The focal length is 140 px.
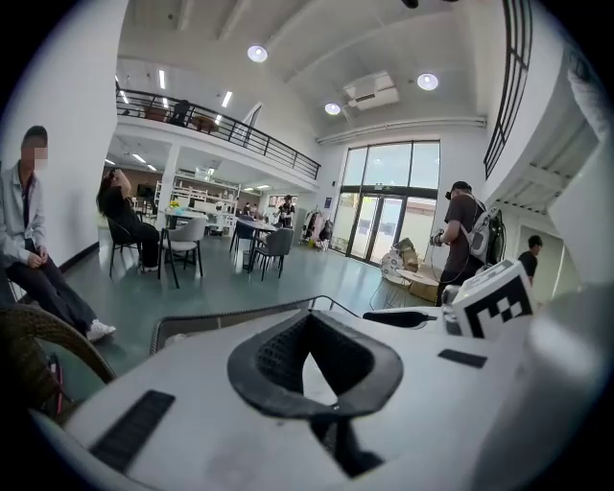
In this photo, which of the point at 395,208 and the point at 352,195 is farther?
the point at 352,195

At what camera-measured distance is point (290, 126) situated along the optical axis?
446.4 cm

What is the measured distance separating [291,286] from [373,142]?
216.01 inches

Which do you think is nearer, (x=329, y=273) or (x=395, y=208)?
(x=329, y=273)

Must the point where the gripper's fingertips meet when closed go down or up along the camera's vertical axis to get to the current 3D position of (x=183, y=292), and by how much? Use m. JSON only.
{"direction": "down", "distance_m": 0.475}

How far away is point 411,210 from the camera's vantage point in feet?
12.27

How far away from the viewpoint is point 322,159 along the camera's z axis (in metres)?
5.79

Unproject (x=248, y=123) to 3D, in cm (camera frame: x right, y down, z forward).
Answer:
(-214.1, -434.6, 415.5)

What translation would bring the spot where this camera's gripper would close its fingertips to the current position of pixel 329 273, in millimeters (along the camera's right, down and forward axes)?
(440, 596, 2838)

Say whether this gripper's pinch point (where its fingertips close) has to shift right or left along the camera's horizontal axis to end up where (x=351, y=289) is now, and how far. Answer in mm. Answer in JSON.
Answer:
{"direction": "right", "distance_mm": 754}

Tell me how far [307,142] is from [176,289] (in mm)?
6229

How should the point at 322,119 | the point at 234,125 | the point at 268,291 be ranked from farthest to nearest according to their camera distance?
1. the point at 322,119
2. the point at 234,125
3. the point at 268,291

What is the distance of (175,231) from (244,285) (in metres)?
1.03

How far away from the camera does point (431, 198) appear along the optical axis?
3.30 metres

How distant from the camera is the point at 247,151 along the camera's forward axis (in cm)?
357.8

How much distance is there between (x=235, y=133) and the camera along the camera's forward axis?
3434 mm

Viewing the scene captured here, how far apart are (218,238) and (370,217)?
4.74m

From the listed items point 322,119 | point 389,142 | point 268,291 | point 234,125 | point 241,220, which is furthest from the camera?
point 322,119

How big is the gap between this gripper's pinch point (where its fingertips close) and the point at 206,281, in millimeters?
1960

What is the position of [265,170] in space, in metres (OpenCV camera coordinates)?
(-1.349, -2.294, 4.198)

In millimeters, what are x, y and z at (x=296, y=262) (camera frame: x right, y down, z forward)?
(-249, 442, 3219)

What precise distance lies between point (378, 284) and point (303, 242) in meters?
3.37

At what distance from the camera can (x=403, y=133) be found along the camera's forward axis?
3.46 m

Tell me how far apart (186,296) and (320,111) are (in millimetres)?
6908

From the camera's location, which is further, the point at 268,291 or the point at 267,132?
the point at 267,132

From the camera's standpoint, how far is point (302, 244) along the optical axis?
556.4 cm

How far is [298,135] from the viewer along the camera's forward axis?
4831mm
